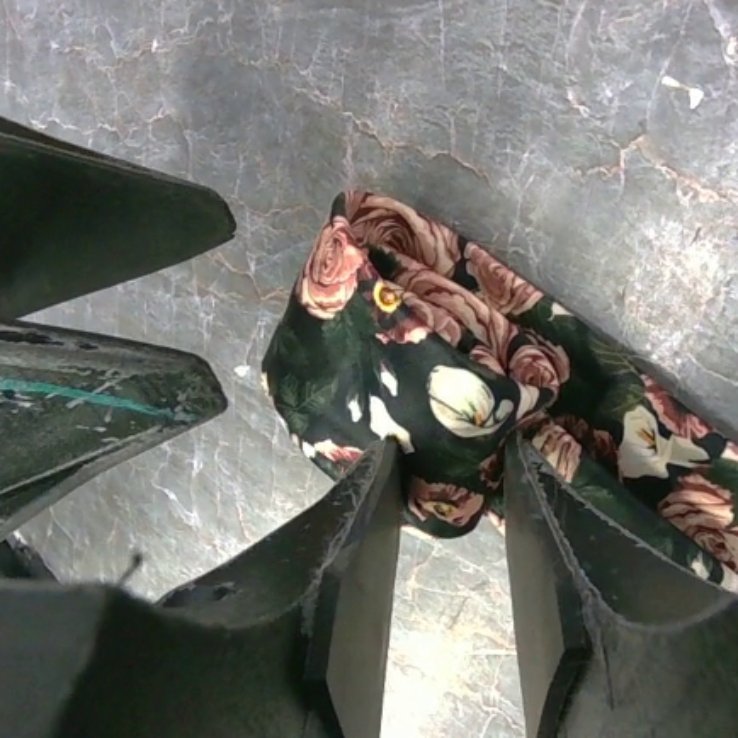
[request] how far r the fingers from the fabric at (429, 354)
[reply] 0.024 metres
